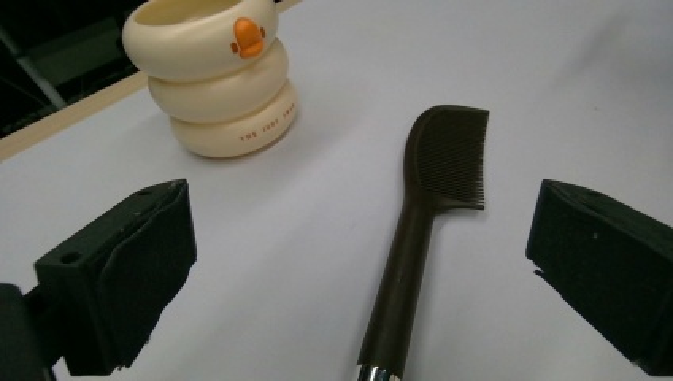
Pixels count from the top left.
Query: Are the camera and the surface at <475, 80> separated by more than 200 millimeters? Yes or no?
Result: Yes
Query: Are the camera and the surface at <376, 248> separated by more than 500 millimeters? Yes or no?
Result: No
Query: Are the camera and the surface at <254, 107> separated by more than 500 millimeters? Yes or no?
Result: No
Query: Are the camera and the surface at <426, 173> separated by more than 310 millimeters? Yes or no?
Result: No
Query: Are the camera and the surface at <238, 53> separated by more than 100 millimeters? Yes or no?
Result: Yes
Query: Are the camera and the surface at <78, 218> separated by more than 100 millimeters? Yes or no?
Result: Yes
